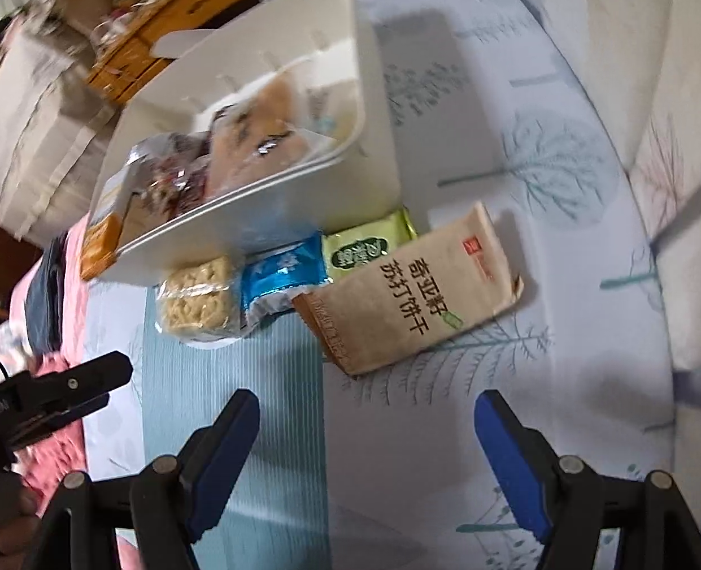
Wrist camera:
Say the depth of pixel (x=110, y=195). Tell me briefly.
Looking through the camera, pixel (x=110, y=195) is about 10 inches away.
Where in the image do you see a blue packet, and how far from the camera (in inches)?
(x=284, y=273), 9 inches
At which pixel can you see a tan cracker pack, and how far away, in inches?
(x=411, y=297), 8 inches
Can you tell how far the white bin at pixel (x=365, y=99) is from the camera? Tell me briefly.
In this image, the depth of the white bin at pixel (x=365, y=99) is roughly 6 inches.
Which is the far one, pixel (x=544, y=363) or pixel (x=105, y=141)? Tell me briefly.
Between pixel (x=544, y=363) and pixel (x=105, y=141), the more distant from the lens is pixel (x=105, y=141).
